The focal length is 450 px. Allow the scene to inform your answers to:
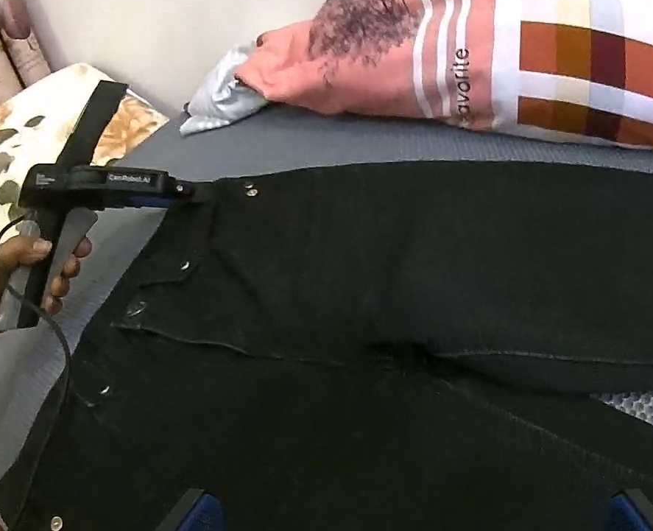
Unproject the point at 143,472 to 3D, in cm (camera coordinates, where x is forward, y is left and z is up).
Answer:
(21.3, 10.4, -10.4)

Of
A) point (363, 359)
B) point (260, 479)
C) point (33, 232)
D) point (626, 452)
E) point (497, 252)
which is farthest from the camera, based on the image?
point (33, 232)

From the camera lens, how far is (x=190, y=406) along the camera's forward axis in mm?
235

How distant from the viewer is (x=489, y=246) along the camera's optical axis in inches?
10.60

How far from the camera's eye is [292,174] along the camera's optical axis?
0.409 m

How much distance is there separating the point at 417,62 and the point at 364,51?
6.6 centimetres

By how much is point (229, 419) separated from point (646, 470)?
201 mm

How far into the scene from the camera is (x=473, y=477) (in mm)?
164

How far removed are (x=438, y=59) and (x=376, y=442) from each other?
0.337 meters

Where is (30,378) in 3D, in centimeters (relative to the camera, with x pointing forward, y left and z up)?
(35.6, 28.8, -8.6)

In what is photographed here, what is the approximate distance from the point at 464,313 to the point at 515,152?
0.701ft

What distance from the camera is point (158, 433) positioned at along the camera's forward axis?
0.226 m

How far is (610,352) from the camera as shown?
197 mm

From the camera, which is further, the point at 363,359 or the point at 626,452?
the point at 363,359

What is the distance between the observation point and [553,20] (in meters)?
0.316

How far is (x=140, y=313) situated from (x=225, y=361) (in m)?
0.106

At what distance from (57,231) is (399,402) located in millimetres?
315

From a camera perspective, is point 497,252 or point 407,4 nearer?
point 497,252

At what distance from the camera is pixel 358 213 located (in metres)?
0.330

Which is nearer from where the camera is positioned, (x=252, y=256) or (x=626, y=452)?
(x=626, y=452)

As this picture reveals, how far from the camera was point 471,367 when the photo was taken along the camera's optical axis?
0.655 feet

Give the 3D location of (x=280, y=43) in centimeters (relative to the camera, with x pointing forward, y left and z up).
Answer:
(53.7, 7.0, 28.8)

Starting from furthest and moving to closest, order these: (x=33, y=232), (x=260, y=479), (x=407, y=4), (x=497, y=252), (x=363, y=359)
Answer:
(x=407, y=4) > (x=33, y=232) > (x=497, y=252) > (x=363, y=359) > (x=260, y=479)
